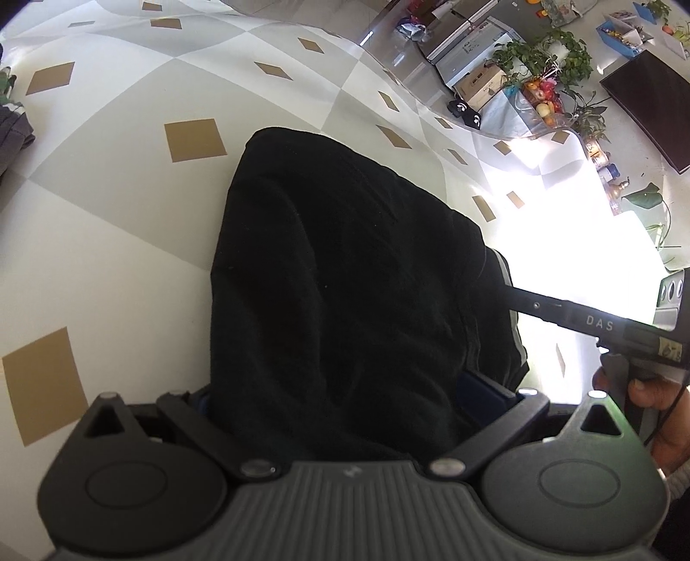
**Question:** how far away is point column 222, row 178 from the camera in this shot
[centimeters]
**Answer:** 19.7 centimeters.

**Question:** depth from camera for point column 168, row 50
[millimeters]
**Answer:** 211 millimeters.

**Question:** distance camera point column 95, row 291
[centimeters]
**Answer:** 12.4 centimeters.

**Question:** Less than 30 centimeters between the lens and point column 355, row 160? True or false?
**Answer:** True.

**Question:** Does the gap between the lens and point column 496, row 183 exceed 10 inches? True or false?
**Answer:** True.

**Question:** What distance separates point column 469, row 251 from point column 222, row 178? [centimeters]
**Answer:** 19.3 centimeters.

